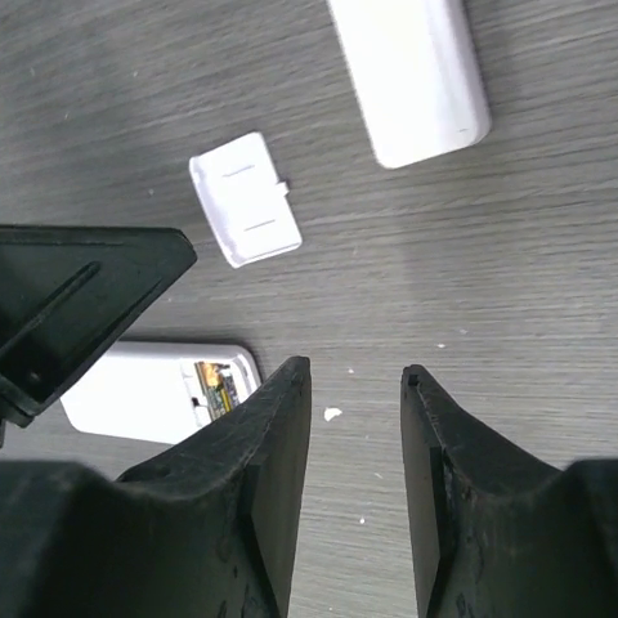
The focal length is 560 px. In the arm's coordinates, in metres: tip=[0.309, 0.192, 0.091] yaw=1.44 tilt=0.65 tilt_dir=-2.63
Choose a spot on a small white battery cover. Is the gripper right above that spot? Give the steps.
Small white battery cover: at (234, 177)
Spot straight below the gripper: (442, 285)
Gap right in the picture ≈ -0.089 m
Gap up in the picture ≈ 0.038 m
Picture right, in the arm's axes = (cos(yaw), sin(yaw)) = (cos(1.44), sin(1.44)) = (0.130, 0.991)
Picture up, in the arm's axes = (-sin(yaw), cos(yaw)) = (-0.991, 0.130)
Move = gap right * picture right + gap up * picture up = -0.089 * (0.130, 0.991) + 0.038 * (-0.991, 0.130) = (-0.049, -0.083) m
Goal = tip + move = (0.309, 0.192) + (-0.049, -0.083) = (0.260, 0.109) m
Length of the move = sqrt((-0.049)^2 + (-0.083)^2) = 0.096 m
Lined up (within 0.02 m)? 0.096 >= 0.02, so no
